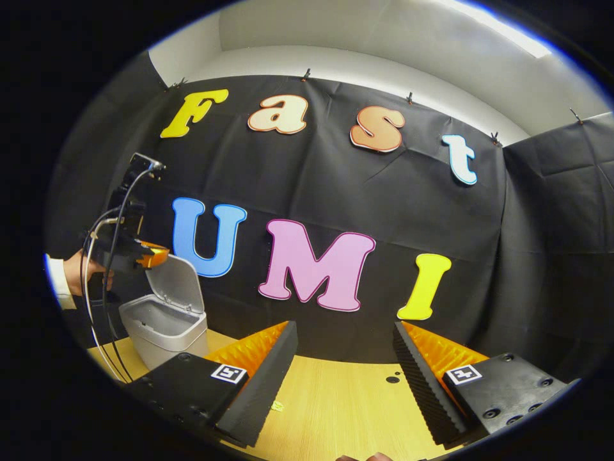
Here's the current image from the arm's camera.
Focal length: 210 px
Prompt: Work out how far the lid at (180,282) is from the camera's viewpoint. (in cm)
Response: 48.2 cm

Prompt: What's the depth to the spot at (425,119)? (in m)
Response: 0.652 m

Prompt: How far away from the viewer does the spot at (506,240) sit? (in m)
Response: 0.561 m

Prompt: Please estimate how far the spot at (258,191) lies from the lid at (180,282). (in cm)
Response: 41.5 cm

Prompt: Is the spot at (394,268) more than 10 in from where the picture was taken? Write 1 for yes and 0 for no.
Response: 1

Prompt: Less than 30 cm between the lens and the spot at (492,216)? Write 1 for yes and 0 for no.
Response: 0

